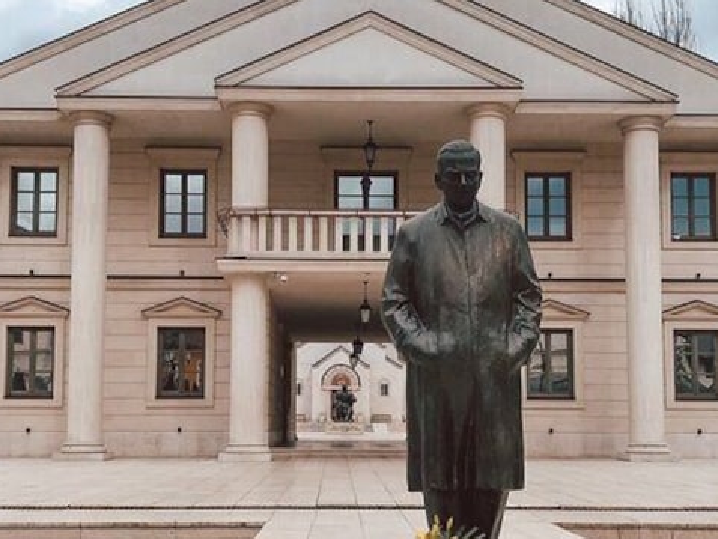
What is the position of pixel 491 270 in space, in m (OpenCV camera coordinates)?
(0.75, 0.01, 5.26)

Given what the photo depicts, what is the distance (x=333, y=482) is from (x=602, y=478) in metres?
4.82

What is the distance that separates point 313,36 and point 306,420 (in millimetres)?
38305

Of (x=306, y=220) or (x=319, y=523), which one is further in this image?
(x=306, y=220)

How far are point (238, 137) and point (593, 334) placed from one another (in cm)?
939

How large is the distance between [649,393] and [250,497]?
11268mm

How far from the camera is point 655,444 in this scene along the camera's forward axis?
785 inches

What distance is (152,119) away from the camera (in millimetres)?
21136

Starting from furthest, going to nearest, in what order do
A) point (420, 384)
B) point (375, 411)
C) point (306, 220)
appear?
1. point (375, 411)
2. point (306, 220)
3. point (420, 384)

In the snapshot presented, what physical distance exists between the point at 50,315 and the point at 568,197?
41.6 feet

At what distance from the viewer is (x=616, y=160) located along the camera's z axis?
2285cm

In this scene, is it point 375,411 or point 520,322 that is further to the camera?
point 375,411

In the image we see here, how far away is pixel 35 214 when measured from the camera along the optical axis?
22.5 metres

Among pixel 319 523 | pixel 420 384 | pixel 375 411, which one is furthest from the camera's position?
pixel 375 411

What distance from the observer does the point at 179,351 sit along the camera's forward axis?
21872mm

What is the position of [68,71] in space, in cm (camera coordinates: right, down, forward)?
(-674, -458, 2201)

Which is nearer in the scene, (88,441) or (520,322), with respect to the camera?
(520,322)

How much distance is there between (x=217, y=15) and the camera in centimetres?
2302

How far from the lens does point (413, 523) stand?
923 cm

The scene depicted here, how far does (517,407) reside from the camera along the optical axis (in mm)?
5201

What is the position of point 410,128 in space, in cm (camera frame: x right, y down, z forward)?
(117, -320, 2160)

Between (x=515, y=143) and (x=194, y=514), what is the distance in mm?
15005

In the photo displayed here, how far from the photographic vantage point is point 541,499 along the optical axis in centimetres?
1185
